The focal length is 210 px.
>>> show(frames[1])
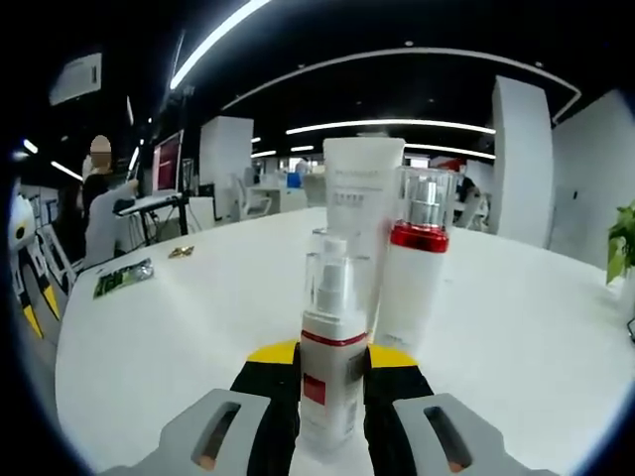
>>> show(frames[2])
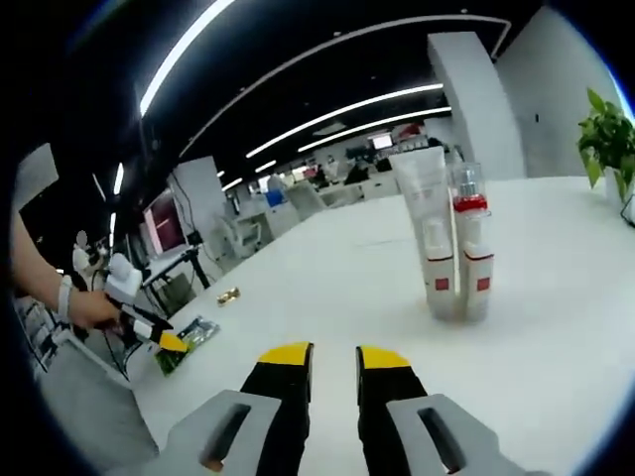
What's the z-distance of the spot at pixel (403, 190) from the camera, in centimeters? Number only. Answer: 20.3
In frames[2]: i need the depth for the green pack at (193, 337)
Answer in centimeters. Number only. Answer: 32.0
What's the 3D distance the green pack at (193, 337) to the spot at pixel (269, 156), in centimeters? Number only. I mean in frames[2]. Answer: 553.0
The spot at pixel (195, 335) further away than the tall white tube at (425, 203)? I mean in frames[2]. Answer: yes
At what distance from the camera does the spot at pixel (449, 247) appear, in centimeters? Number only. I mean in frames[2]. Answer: 18.1
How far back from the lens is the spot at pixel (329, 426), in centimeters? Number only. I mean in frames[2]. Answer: 13.5
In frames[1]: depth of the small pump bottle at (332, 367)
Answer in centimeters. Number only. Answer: 8.5
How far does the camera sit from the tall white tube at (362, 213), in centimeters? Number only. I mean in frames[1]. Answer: 13.9
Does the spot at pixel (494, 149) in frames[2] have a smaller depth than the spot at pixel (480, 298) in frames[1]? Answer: no
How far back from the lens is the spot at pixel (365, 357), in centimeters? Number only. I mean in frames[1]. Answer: 9.3
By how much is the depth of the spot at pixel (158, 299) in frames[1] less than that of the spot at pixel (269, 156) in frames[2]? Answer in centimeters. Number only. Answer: 476.1
